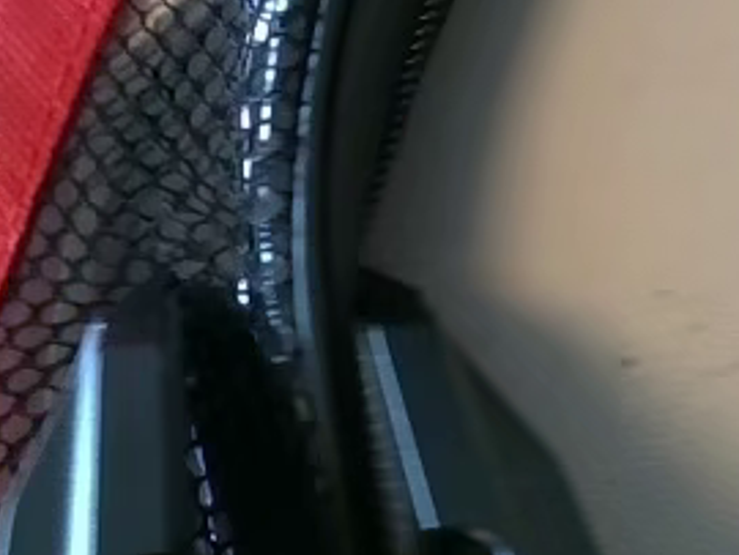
pixel 734,25 distance from viewpoint (centimeters): 12
pixel 253,181 distance from viewpoint (centimeters): 11
pixel 201,203 distance from viewpoint (centimeters): 12
pixel 387,162 distance from viewpoint (centimeters): 13
pixel 510,39 distance from viewpoint (centimeters): 13
